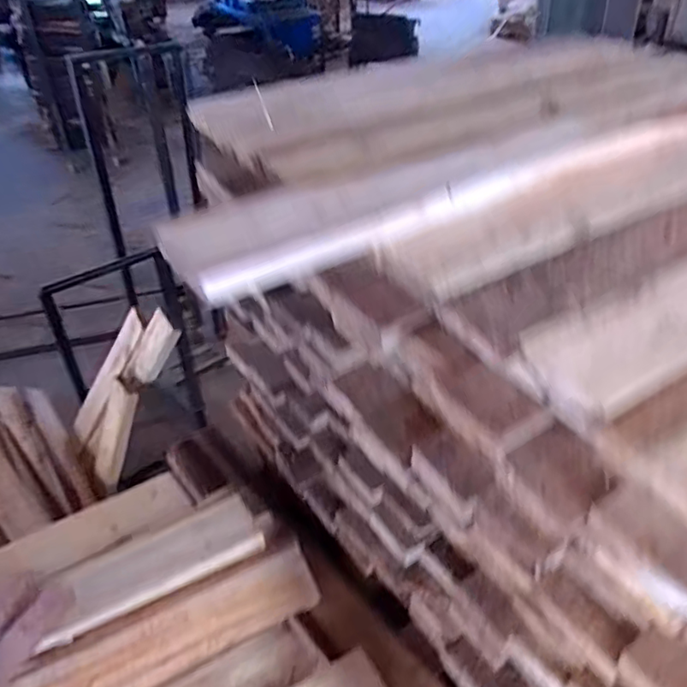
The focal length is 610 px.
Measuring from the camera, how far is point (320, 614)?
55.2cm

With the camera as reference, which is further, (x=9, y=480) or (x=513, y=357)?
(x=9, y=480)

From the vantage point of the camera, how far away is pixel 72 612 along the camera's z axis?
50.7 cm

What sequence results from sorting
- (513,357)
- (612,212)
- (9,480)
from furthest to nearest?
(9,480) → (612,212) → (513,357)

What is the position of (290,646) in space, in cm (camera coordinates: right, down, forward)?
(-4.8, 27.5, 56.7)

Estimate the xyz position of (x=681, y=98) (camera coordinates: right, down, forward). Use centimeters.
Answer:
(28.7, -20.8, 49.5)

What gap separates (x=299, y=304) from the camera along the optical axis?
52.6cm

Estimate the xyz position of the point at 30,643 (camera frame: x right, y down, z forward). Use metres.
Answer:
(-0.227, 0.218, 0.463)

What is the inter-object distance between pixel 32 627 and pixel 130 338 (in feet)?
2.165

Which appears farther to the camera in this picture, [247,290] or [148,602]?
[148,602]

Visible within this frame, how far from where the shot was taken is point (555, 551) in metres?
0.325

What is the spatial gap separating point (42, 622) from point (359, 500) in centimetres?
25.5

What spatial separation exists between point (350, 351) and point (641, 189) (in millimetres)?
228

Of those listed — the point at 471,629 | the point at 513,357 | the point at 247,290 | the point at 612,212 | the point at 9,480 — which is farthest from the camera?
the point at 9,480

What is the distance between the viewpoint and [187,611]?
20.28 inches

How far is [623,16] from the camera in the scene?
982mm

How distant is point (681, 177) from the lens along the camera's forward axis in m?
0.396

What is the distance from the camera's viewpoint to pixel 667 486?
8.50 inches

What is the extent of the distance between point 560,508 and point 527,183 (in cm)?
19.8

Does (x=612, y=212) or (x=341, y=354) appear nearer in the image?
(x=612, y=212)

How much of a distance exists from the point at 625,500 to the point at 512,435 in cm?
6.0

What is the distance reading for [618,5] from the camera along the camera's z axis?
3.129 ft

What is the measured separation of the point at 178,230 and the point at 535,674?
33.5cm
